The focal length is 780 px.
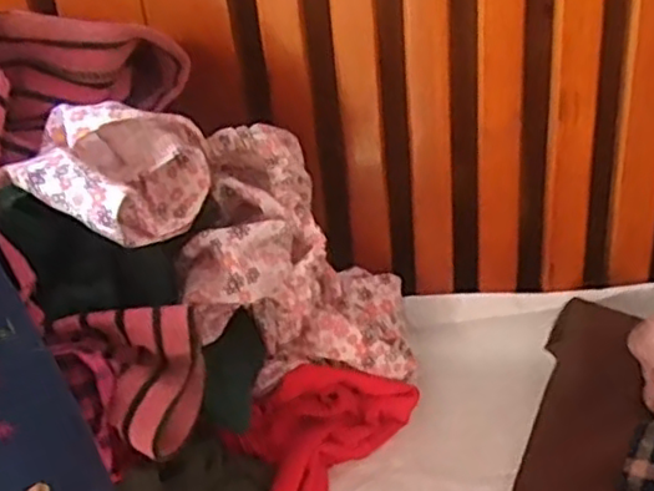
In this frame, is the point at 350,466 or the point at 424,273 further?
the point at 424,273

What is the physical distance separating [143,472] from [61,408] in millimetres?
78

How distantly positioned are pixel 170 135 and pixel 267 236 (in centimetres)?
7.0

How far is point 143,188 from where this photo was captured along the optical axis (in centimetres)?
40.0

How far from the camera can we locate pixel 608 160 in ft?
1.639

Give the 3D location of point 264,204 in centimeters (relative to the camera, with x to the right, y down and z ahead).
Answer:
(-3.4, -2.2, 42.7)

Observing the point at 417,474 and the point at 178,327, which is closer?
the point at 178,327

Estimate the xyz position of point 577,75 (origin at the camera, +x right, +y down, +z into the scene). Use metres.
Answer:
(0.155, -0.105, 0.476)

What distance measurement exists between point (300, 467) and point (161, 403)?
13.5 cm

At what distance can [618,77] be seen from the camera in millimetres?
474

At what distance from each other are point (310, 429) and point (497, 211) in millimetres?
192

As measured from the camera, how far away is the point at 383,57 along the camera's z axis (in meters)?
0.487

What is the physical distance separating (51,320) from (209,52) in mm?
211

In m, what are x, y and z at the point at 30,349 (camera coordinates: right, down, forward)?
(-0.117, 0.041, 0.314)

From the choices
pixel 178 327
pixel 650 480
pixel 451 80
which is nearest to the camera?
pixel 178 327

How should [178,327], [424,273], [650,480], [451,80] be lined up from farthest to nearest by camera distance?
[424,273] → [451,80] → [650,480] → [178,327]

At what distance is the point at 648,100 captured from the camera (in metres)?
0.477

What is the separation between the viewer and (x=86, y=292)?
373 mm

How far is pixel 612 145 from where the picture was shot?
0.495m

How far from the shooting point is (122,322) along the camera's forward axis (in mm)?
355

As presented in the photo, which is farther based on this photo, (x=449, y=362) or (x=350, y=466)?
(x=449, y=362)

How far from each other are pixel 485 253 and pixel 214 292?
225mm

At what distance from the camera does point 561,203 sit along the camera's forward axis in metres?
0.518
